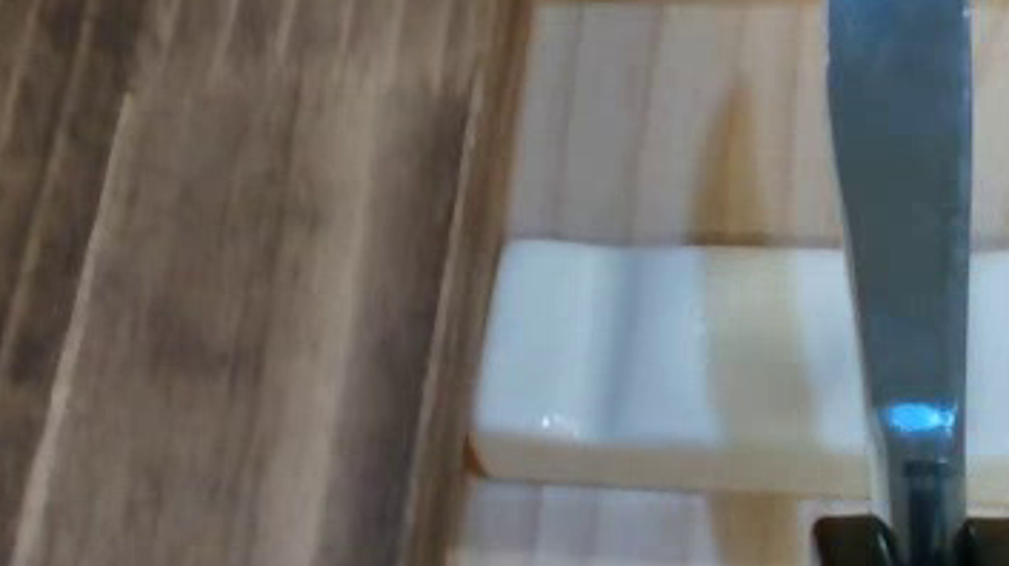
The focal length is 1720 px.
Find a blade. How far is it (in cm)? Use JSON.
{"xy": [930, 287], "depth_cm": 17.4}
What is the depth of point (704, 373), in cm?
30.3
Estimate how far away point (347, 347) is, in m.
0.213
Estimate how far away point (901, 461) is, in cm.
17.8
